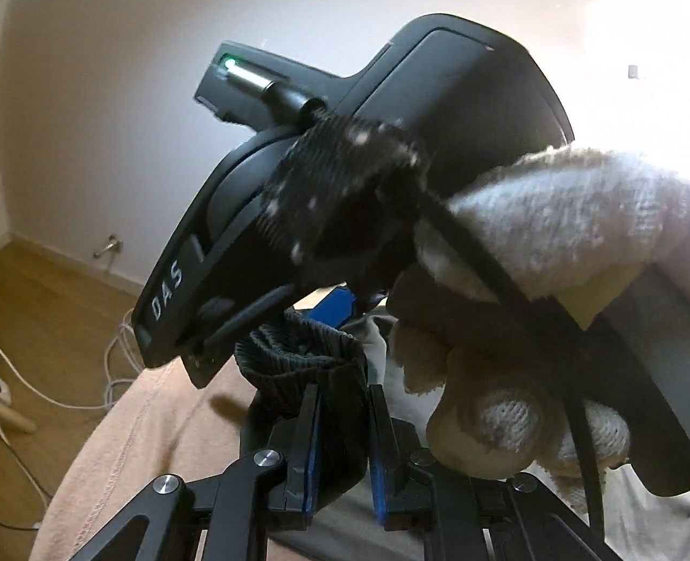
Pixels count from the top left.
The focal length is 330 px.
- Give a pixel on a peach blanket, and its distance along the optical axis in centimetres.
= (146, 436), 13.2 centimetres
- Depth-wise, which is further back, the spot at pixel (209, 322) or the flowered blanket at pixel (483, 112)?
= flowered blanket not found
